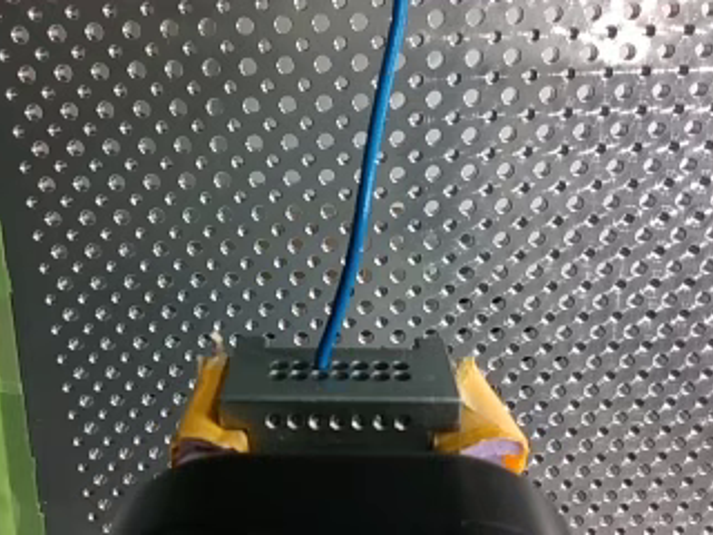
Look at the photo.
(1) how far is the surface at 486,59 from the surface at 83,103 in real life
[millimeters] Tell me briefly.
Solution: The surface at 83,103 and the surface at 486,59 sit about 218 mm from each other.
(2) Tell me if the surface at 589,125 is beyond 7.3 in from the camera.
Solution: yep
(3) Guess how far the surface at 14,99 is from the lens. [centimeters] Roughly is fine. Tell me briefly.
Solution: The surface at 14,99 sits 36 cm from the camera.
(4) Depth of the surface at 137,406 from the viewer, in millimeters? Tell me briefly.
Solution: The surface at 137,406 is at a depth of 425 mm.
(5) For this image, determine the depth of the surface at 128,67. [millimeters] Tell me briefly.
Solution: The depth of the surface at 128,67 is 359 mm.
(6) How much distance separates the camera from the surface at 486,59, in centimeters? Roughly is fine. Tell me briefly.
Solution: The depth of the surface at 486,59 is 36 cm.
